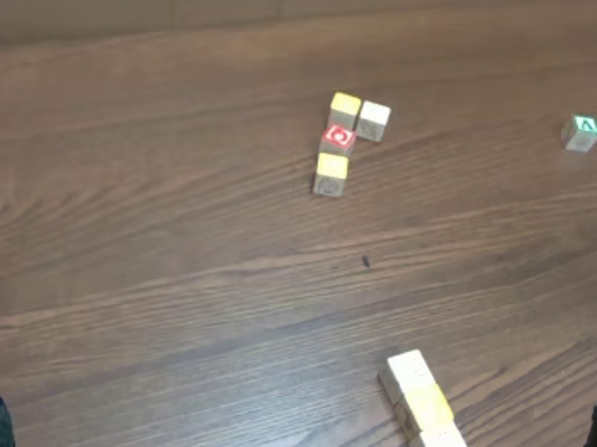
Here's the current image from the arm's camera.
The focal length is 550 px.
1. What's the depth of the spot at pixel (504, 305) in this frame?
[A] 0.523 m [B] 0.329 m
[A] 0.523 m
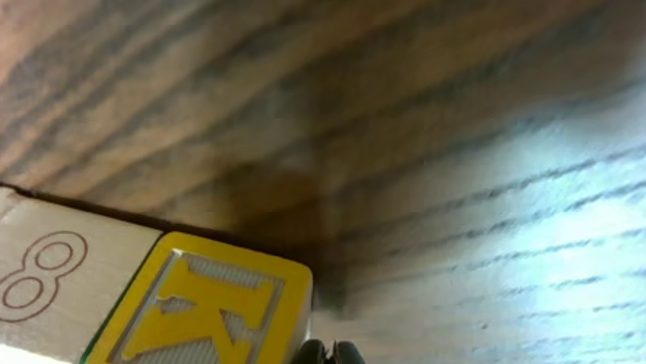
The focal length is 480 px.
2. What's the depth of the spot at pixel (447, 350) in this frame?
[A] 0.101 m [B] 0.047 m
[A] 0.101 m
